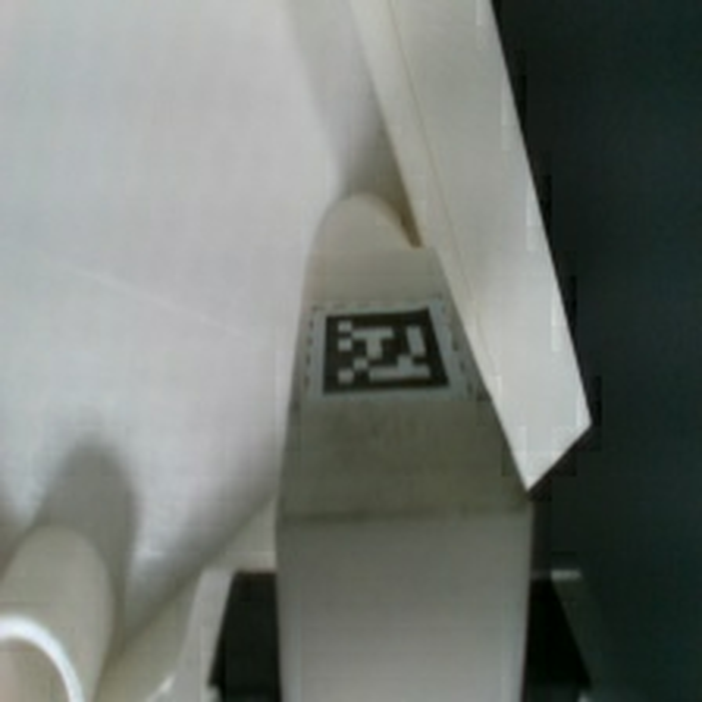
**Question:** Measure pixel 86,333 to pixel 459,83, straight line. In centimetres, please. Round it. Tell me briefly.
**Answer:** 11 cm or so.

**Question:** Measure pixel 249,565 to pixel 61,233, straight line. In centimetres, please. Round it. Tell me briefly.
**Answer:** 8 cm or so.

**Question:** Measure pixel 126,264 to pixel 518,314, straight line. In centimetres, please. Round it. Tell me briefly.
**Answer:** 11 cm or so.

**Question:** Estimate depth: pixel 61,233. In centimetres, please. Round it. Answer in a sentence.
**Answer:** Pixel 61,233 sits about 14 cm away.

**Question:** is pixel 86,333 nearer to camera compared to pixel 459,83
Yes or no?
**Answer:** No

**Question:** depth from camera for pixel 515,296
In centimetres, please. Round it. Tell me briefly.
**Answer:** 13 cm or so.

**Question:** Need depth of pixel 249,565 from the camera. In centimetres, please. Round it. Answer in a sentence.
**Answer:** It's 15 cm away.

